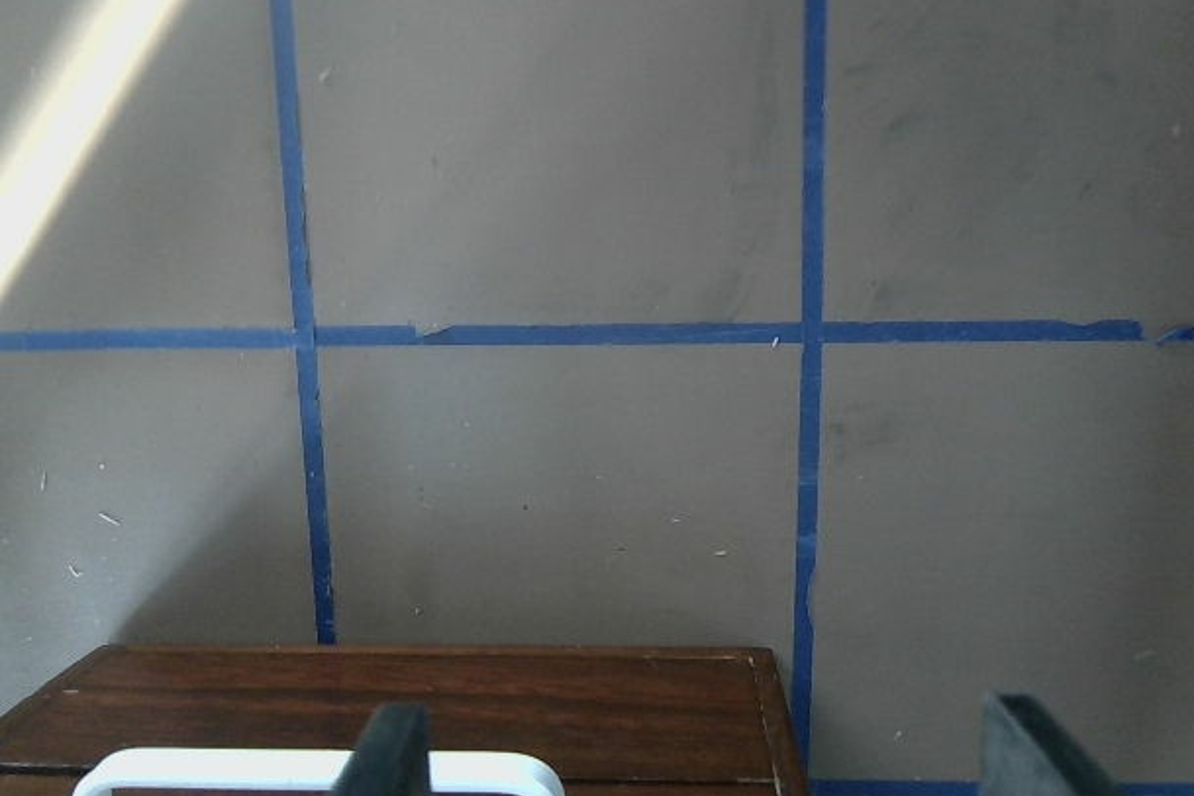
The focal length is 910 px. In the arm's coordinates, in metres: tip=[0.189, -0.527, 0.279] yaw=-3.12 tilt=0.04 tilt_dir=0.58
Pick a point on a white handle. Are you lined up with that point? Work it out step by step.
White handle: at (142, 767)
Spot straight below the gripper: (681, 433)
Gap right in the image ≈ -0.183 m
Gap up in the image ≈ -0.082 m
Image right, in the arm's axes = (cos(yaw), sin(yaw)) = (cos(-3.12), sin(-3.12)) = (-1.000, -0.022)
Image up, in the arm's axes = (-sin(yaw), cos(yaw)) = (0.022, -1.000)
Move = gap right · image right + gap up · image up = -0.183 · (-1.000, -0.022) + (-0.082) · (0.022, -1.000) = (0.181, 0.086) m
Target = tip + move = (0.189, -0.527) + (0.181, 0.086) = (0.370, -0.441) m
Distance to move = √(0.181² + 0.086²) = 0.200 m
Lined up (within 0.02 m)? 0.200 ≥ 0.02, so no
